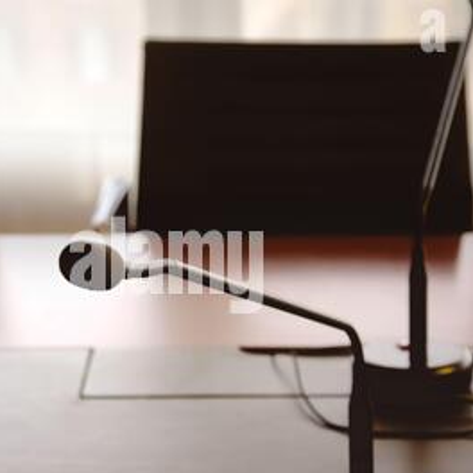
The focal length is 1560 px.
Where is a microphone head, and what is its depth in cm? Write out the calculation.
Pixel: (92, 266)
Endpoints: (60, 258), (126, 273)
Apparent span = √((126 − 60)² + (273 − 258)²) = 68 px
Real span ≈ 4.5 cm
Distance = focal length × real span ÷ apparent span = 1560 × 4.5 ÷ 68 = 103.2 cm
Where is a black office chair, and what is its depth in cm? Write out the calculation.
Pixel: (300, 142)
Endpoints: (142, 135), (468, 149)
Apparent span = √((468 − 142)² + (149 − 135)²) = 326 px
Real span ≈ 49.0 cm
Distance = focal length × real span ÷ apparent span = 1560 × 49.0 ÷ 326 = 234.5 cm
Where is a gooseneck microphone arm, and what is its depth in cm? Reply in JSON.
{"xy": [359, 378], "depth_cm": 109.9}
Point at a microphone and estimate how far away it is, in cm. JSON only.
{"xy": [361, 416], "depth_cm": 110.6}
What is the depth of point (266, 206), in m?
2.352
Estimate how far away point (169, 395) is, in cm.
145.5
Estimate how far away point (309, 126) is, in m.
2.342
